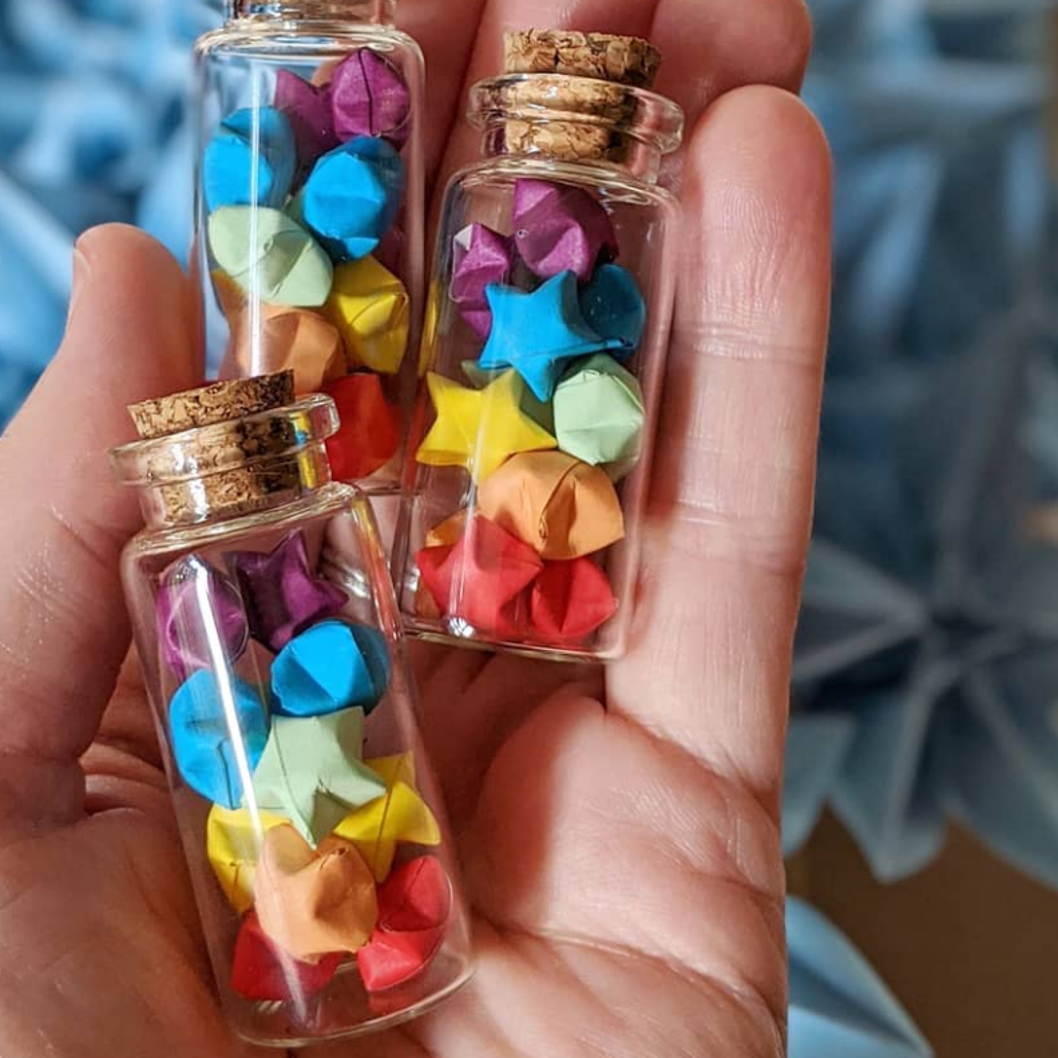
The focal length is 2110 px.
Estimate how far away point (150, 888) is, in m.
0.164
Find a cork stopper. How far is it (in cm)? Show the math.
Location: (225, 448)
Opposite edges: (161, 463), (292, 434)
Span in pixels = √((292 − 161)² + (463 − 434)²) = 134 px
True span ≈ 1.0 cm
Distance from the camera = focal length × true span / span in pixels = 2110 × 1.0 / 134 = 15.7 cm
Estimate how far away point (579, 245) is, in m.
0.175
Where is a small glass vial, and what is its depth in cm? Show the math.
Location: (288, 718)
Opposite edges: (216, 384), (359, 1030)
Span in pixels = √((359 − 216)² + (1030 − 384)²) = 662 px
True span ≈ 5.1 cm
Distance from the camera = focal length × true span / span in pixels = 2110 × 5.1 / 662 = 16.3 cm
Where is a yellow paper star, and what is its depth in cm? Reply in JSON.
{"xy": [479, 426], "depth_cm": 17.9}
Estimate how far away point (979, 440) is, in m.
0.214
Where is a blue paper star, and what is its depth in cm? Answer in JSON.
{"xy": [538, 331], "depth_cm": 17.4}
